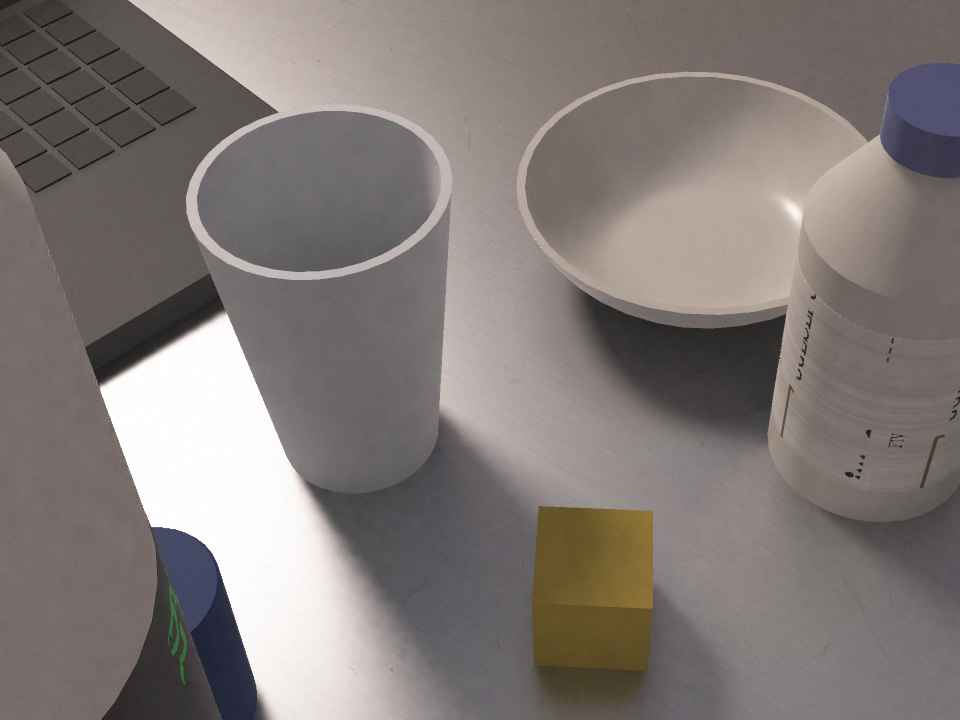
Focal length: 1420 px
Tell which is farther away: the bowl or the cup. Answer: the bowl
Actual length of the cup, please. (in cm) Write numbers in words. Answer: twelve centimetres
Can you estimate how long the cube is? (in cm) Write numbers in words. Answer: four centimetres
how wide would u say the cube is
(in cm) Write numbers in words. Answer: three centimetres
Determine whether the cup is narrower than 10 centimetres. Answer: yes
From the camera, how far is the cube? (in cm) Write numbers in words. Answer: thirty-eight centimetres
